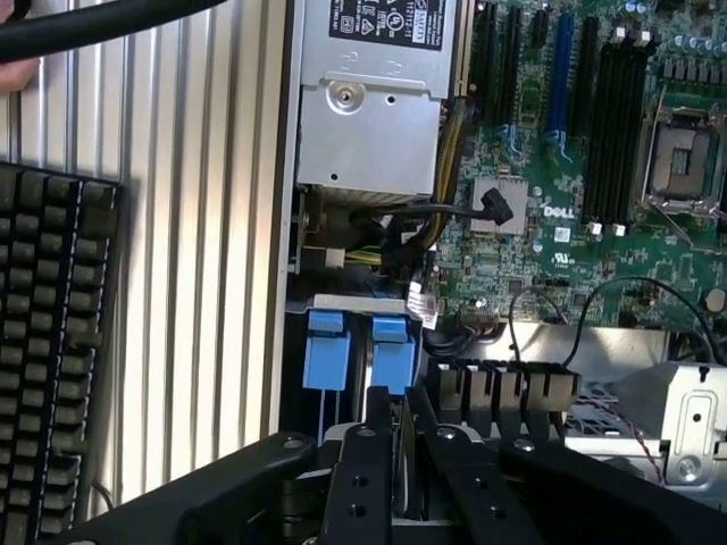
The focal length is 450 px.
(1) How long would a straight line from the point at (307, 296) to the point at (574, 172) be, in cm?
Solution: It comes to 26.1 cm.
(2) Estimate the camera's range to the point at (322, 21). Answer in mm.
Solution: 191 mm from the camera.
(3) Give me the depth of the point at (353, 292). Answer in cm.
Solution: About 23.1 cm.
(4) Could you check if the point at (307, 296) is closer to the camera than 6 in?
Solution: Nope.
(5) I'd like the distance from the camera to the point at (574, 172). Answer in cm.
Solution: Maybe 36.3 cm.
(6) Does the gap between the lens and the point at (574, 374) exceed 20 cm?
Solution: Yep.
